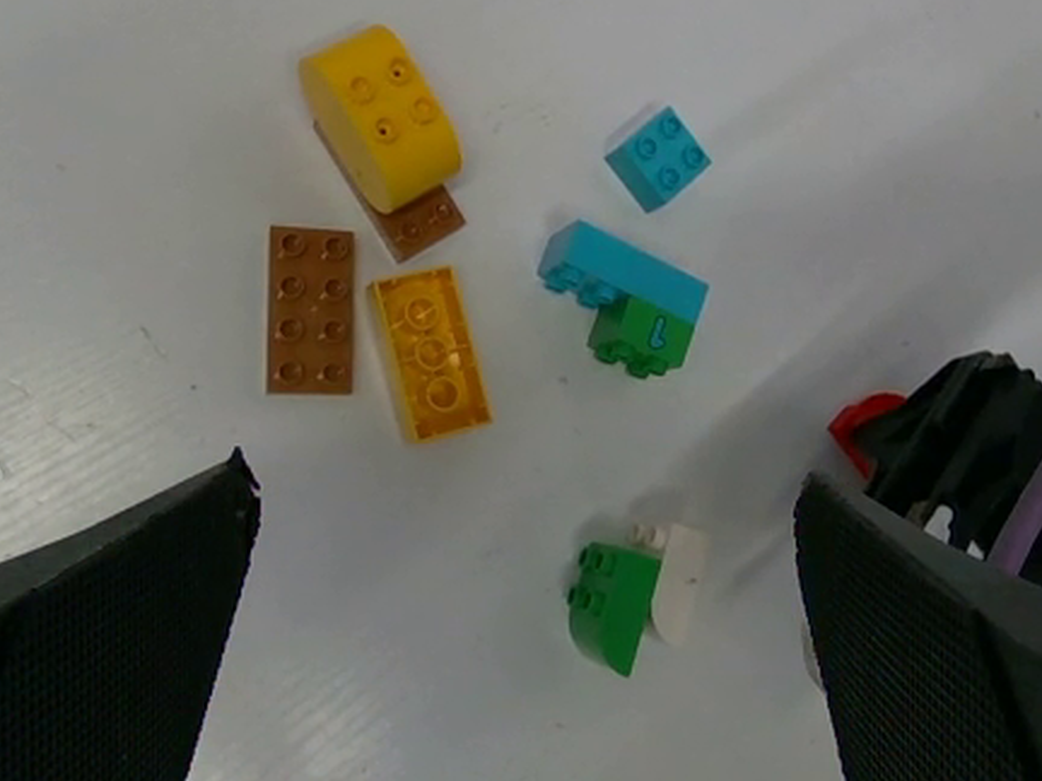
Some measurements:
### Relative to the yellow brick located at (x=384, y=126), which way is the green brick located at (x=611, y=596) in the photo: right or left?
right

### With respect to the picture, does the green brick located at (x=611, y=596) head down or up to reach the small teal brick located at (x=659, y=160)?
up

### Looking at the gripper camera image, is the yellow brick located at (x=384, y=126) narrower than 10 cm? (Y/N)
Y

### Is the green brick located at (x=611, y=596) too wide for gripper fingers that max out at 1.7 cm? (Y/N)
Y

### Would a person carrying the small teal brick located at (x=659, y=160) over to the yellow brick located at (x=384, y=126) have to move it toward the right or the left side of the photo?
left

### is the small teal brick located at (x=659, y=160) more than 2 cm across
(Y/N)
Y

